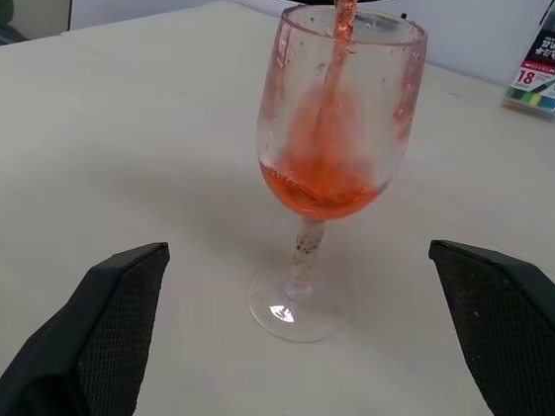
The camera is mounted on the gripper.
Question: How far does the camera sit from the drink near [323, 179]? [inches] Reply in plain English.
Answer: The depth of the drink near [323, 179] is 6.9 inches.

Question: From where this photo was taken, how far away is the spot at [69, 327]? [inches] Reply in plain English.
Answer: The range from the camera to the spot at [69, 327] is 2.4 inches.

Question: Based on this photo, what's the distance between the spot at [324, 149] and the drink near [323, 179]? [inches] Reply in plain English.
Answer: The estimated distance from the drink near [323, 179] to the spot at [324, 149] is 0.5 inches.

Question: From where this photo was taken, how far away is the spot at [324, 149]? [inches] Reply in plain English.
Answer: The spot at [324, 149] sits 6.7 inches from the camera.

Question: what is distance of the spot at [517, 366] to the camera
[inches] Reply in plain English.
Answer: From the look of it, the spot at [517, 366] is 2.8 inches from the camera.

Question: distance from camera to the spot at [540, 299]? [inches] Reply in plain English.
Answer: The camera is separated from the spot at [540, 299] by 2.7 inches.

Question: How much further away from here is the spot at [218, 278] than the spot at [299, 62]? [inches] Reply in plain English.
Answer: Measured from the camera, the spot at [218, 278] sits behind the spot at [299, 62] by 4.4 inches.

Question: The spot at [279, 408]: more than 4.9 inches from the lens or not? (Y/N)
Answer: Y.

